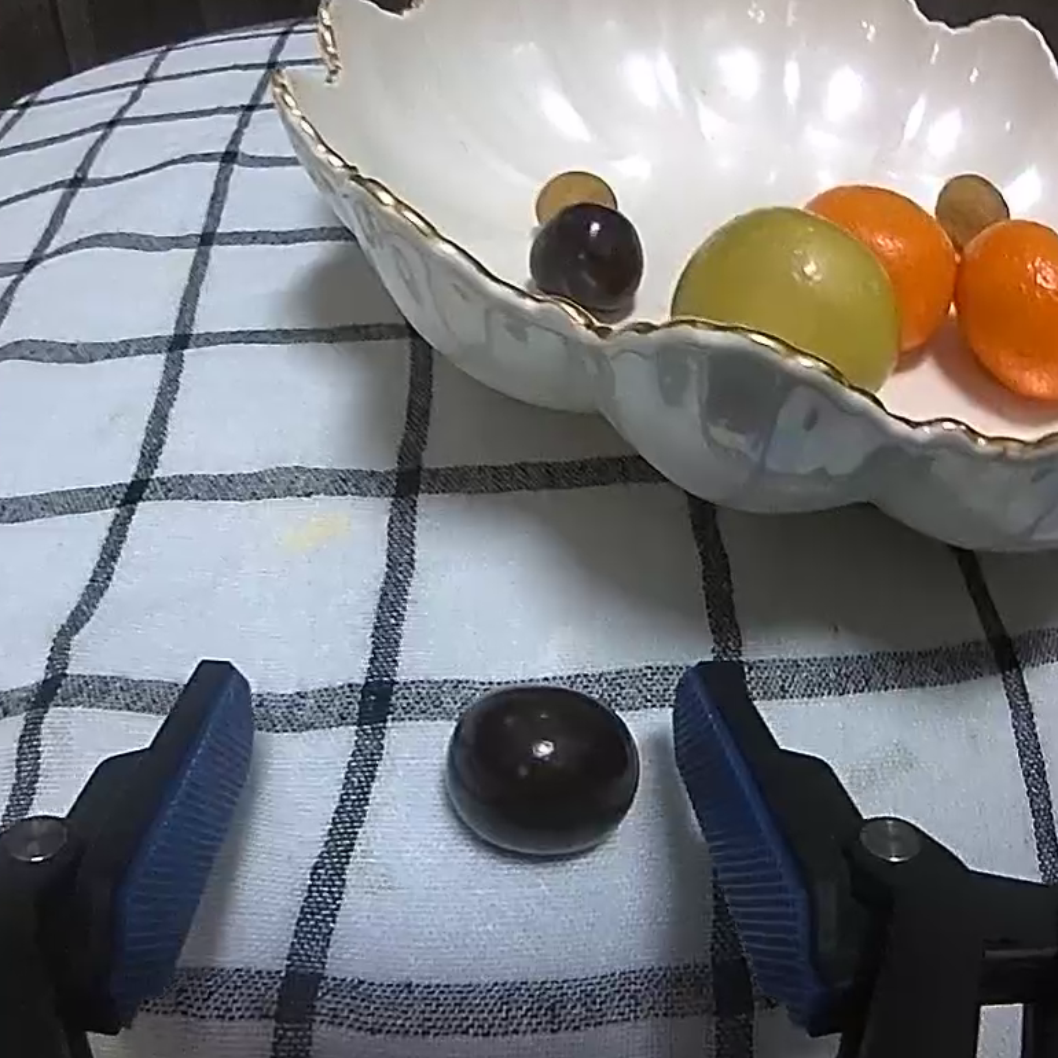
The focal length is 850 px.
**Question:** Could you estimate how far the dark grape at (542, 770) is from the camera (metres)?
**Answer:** 0.111 m

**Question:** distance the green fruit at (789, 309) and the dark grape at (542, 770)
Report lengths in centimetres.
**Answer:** 9.3 cm

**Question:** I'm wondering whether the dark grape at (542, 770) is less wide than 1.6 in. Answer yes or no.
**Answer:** yes

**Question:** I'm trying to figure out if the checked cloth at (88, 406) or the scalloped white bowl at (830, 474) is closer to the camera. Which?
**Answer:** the scalloped white bowl

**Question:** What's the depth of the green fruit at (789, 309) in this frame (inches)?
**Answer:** 5.7 in

